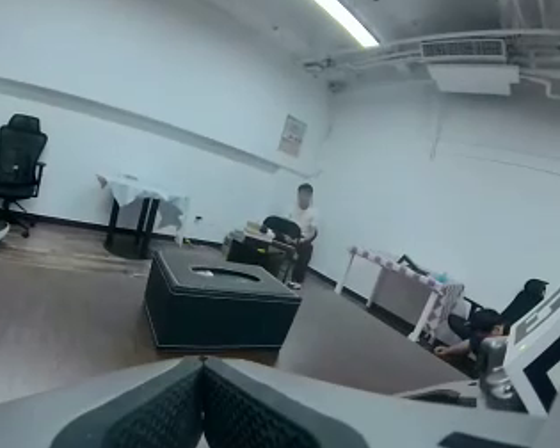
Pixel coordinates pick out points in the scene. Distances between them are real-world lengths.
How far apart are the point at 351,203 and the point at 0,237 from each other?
14.461 ft

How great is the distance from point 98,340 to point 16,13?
362.0 cm

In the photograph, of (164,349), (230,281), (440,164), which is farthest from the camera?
(440,164)

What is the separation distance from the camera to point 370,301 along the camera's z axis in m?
3.702

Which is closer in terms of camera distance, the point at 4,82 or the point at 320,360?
the point at 320,360

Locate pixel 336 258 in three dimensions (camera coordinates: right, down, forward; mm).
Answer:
(885, 531, 4278)

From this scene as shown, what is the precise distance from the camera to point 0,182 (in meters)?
1.683

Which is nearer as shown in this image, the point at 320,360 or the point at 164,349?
the point at 164,349

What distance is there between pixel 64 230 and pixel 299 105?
3864mm

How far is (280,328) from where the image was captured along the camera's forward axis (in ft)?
1.409

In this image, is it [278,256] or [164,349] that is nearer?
[164,349]

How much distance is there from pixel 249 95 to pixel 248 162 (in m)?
0.987

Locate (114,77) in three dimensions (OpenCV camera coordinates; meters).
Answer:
(-1.783, -1.721, 2.428)

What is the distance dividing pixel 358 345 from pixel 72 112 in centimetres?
332.1

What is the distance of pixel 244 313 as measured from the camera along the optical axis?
379 mm

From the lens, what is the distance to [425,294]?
3.297m

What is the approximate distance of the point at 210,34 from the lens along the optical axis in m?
3.008

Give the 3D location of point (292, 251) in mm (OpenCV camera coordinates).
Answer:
(154, 331, 3299)

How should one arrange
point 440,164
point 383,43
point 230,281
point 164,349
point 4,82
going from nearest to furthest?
point 164,349 → point 230,281 → point 4,82 → point 383,43 → point 440,164

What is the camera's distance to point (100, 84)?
7.706ft

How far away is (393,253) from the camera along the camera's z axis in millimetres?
3714

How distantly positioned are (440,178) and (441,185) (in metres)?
0.095

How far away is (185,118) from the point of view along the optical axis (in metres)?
3.139
